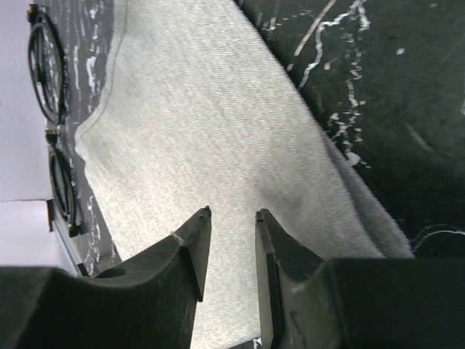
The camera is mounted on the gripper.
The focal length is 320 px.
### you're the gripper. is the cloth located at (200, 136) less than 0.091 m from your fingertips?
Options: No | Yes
Yes

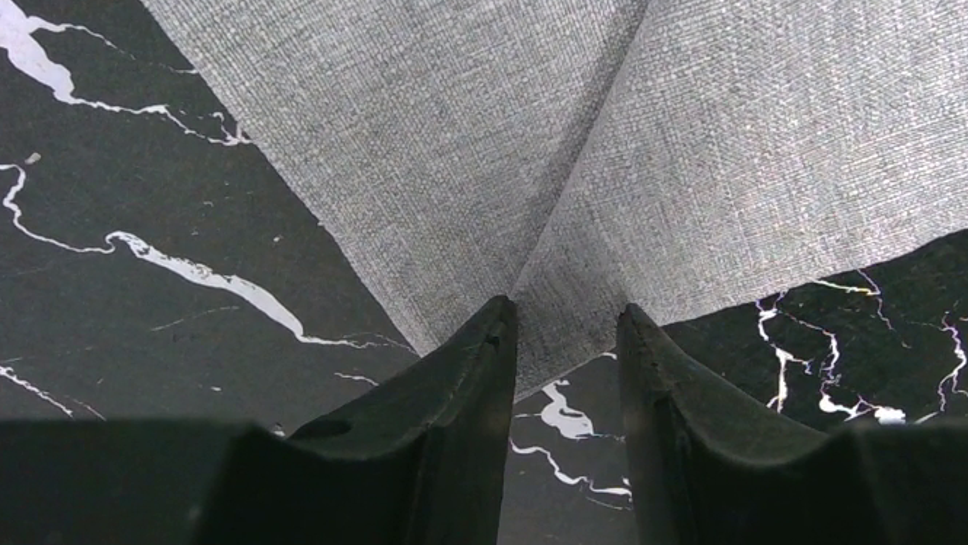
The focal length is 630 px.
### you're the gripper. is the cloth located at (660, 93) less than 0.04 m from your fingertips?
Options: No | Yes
No

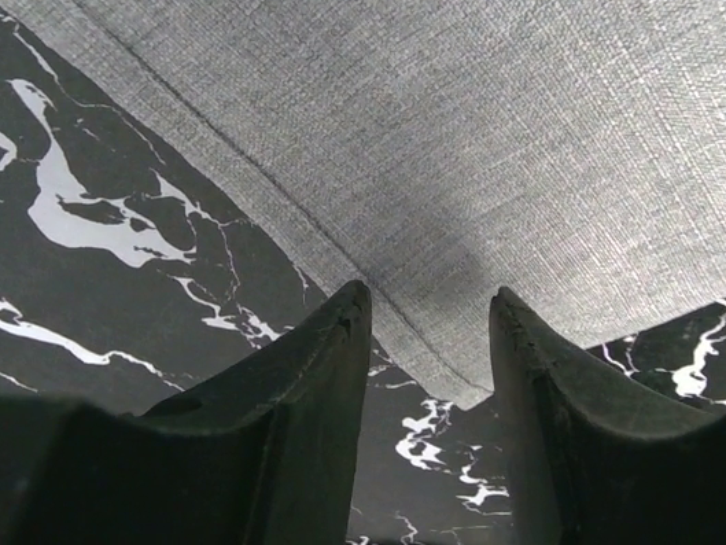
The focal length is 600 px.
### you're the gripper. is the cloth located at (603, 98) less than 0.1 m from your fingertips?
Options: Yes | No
Yes

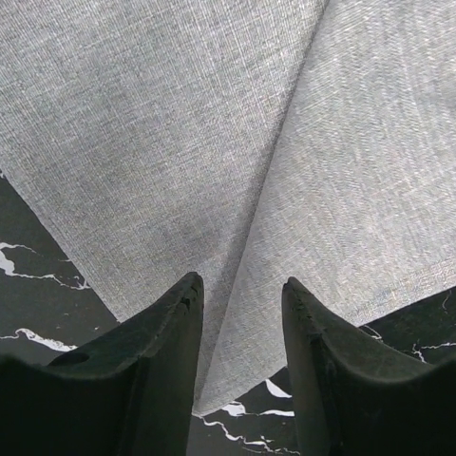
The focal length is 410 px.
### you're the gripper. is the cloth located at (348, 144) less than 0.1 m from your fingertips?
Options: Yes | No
Yes

